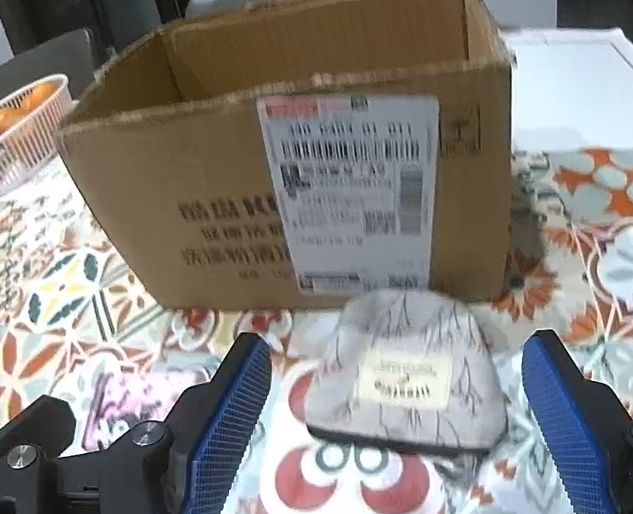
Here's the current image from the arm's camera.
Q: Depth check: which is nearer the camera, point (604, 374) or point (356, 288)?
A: point (604, 374)
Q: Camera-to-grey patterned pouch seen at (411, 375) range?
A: 225 mm
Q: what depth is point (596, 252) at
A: 264 mm
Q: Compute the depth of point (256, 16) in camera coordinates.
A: 294 mm
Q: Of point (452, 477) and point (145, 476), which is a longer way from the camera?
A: point (452, 477)
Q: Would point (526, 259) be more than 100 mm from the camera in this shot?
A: yes
